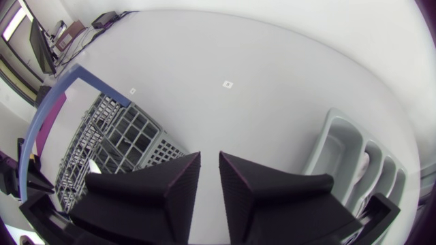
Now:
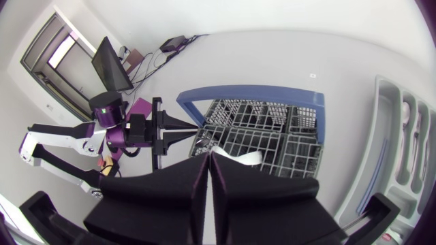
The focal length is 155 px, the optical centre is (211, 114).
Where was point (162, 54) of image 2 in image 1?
[93, 30]
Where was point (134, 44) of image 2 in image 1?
[78, 15]
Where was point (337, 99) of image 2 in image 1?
[254, 127]
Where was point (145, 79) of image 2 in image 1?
[70, 61]
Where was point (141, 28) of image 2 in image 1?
out of view
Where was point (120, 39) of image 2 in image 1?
[67, 8]
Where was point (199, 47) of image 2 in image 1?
[125, 26]
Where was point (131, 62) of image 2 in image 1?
[72, 35]
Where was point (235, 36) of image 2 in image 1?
[160, 15]
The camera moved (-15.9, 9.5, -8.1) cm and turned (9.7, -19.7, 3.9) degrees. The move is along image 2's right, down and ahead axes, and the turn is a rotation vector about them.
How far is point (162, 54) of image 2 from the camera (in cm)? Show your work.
Same point in image 1: (93, 30)
Lens distortion: too large to triangulate
Depth by eye: about 113.2 cm
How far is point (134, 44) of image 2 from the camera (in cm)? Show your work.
Same point in image 1: (78, 15)
Lens distortion: too large to triangulate
Depth by eye: about 180.9 cm
